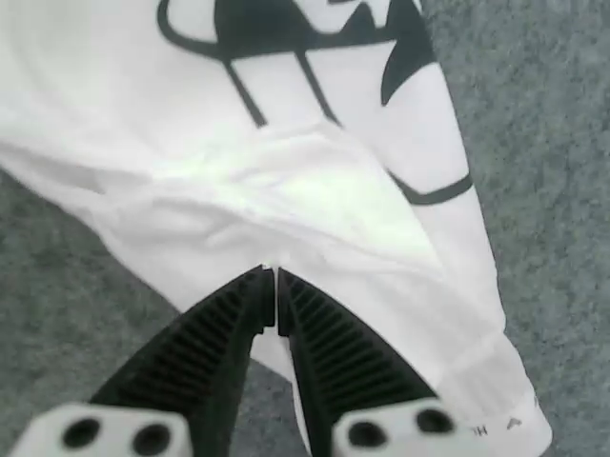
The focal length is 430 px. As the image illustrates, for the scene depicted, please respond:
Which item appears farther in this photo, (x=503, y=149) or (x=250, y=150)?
(x=503, y=149)

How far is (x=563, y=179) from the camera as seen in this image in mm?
165

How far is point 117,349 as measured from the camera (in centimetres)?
16.9

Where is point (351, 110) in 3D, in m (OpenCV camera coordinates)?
(0.017, -0.036, 0.138)

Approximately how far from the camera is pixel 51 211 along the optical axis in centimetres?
14.9

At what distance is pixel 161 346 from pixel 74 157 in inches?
2.72

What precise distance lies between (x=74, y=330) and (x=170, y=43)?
0.364ft

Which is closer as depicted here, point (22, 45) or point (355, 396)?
point (355, 396)

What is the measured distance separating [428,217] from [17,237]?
14.1 centimetres

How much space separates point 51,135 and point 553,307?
0.652 feet

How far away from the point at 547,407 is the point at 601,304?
5.6 cm

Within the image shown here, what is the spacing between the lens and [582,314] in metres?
0.19

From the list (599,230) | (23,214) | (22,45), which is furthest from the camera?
(599,230)

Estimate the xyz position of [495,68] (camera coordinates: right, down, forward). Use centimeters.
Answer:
(6.7, -5.3, 14.8)

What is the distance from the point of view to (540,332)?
187mm

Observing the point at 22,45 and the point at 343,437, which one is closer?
the point at 343,437

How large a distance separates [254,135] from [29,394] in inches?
5.46

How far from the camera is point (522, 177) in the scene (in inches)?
6.40

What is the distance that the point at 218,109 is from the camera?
135mm

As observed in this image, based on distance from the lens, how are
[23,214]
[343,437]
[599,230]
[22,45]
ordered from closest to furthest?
[343,437] < [22,45] < [23,214] < [599,230]

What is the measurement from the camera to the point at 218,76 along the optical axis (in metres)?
0.13

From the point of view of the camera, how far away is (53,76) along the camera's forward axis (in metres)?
0.13

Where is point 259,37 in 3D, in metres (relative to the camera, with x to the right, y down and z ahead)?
(-0.012, -0.057, 0.132)
